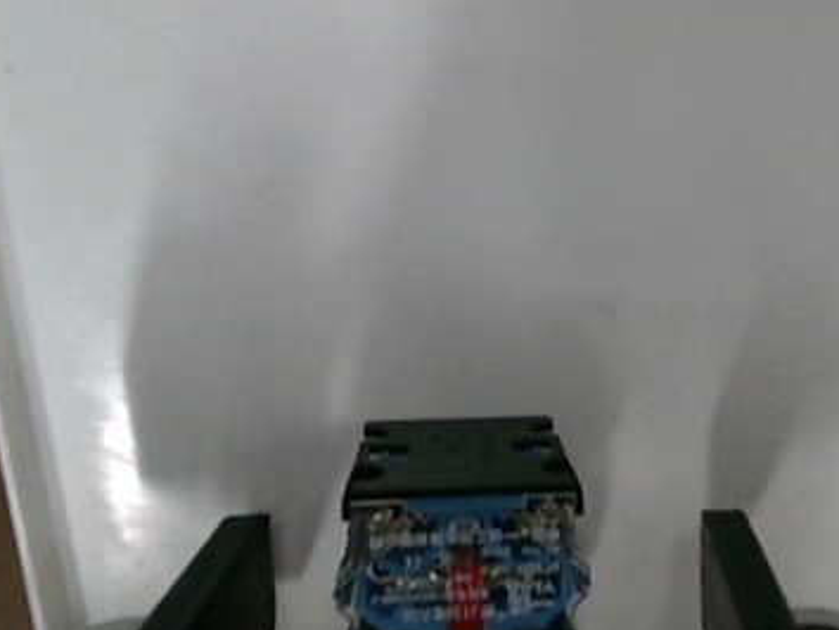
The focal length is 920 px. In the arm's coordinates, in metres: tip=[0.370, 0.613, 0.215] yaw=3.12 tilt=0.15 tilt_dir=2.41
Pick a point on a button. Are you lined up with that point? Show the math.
Button: at (465, 581)
Spot straight below the gripper: (485, 543)
Gap right in the picture ≈ -0.004 m
Gap up in the picture ≈ 0.012 m, after correcting for the viewing angle (in raw pixels, the point is below the landing spot)
Picture right, in the arm's axes = (cos(yaw), sin(yaw)) = (cos(3.12), sin(3.12)) = (-1.000, 0.022)
Picture up, in the arm's axes = (-sin(yaw), cos(yaw)) = (-0.022, -1.000)
Move = gap right × picture right + gap up × picture up = -0.004 × (-1.000, 0.022) + 0.012 × (-0.022, -1.000) = (0.004, -0.012) m
Target = tip + move = (0.370, 0.613) + (0.004, -0.012) = (0.374, 0.601) m
Distance to move = √(0.004² + (-0.012)²) = 0.013 m
Lined up (within 0.02 m)? 0.013 < 0.02, so yes
